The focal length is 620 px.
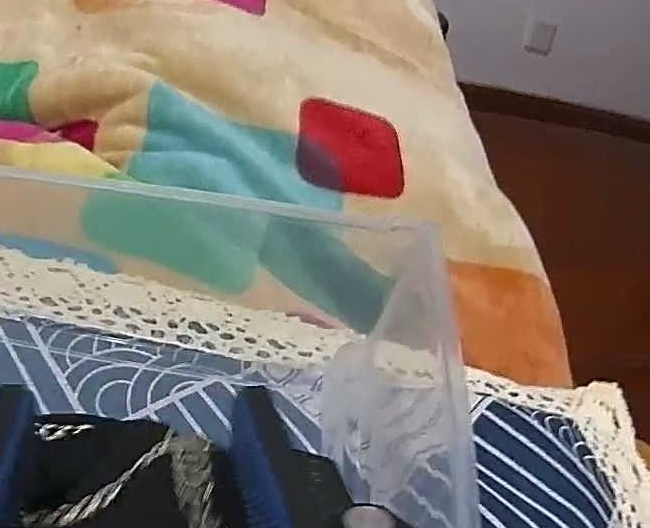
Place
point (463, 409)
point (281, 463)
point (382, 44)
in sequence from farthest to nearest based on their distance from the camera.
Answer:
point (382, 44) > point (463, 409) > point (281, 463)

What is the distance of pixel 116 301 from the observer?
239mm

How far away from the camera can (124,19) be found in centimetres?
51.7

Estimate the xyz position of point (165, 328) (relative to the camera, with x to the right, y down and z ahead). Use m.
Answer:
(-0.062, 0.025, 0.234)

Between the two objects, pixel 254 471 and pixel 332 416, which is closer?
pixel 254 471

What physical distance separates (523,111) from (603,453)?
5.469ft

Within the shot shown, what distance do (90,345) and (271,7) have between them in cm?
48.6

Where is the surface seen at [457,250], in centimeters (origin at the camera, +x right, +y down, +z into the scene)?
(9.5, -0.9, 43.3)

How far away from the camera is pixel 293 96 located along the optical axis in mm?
505

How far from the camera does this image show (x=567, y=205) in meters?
1.521

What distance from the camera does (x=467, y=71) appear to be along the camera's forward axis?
166.3 centimetres

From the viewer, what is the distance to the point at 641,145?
1884 millimetres

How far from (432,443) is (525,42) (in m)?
1.698

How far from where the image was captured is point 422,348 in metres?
0.172

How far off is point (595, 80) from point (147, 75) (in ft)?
5.501

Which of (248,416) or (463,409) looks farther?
(463,409)

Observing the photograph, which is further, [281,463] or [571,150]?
[571,150]

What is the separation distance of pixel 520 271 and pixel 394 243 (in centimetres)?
26.6

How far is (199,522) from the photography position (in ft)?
0.306

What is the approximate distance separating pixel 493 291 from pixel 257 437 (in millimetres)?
337

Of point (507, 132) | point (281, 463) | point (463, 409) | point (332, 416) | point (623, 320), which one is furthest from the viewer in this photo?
point (507, 132)

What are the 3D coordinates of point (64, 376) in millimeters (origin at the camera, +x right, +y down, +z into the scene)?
(-92, 41, 206)

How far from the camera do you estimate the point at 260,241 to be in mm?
199
